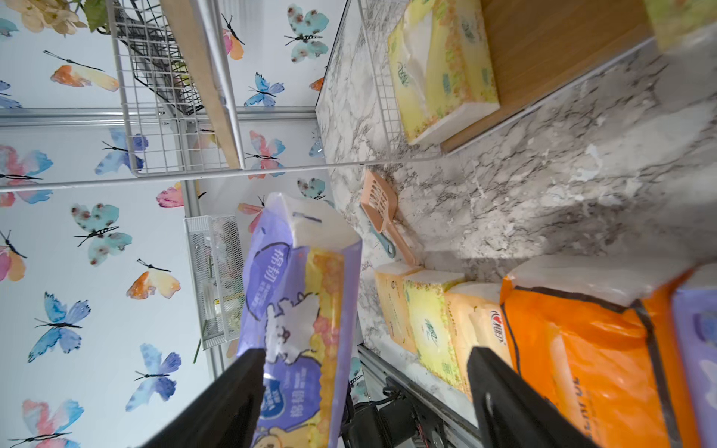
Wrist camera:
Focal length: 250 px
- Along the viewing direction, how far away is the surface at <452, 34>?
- roughly 8.4 inches
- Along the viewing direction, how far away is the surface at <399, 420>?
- roughly 18.6 inches
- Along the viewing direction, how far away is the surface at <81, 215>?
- roughly 24.2 inches
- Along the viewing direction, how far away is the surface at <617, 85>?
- roughly 6.6 inches
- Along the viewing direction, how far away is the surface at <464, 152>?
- roughly 11.6 inches
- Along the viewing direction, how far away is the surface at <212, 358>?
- roughly 24.5 inches
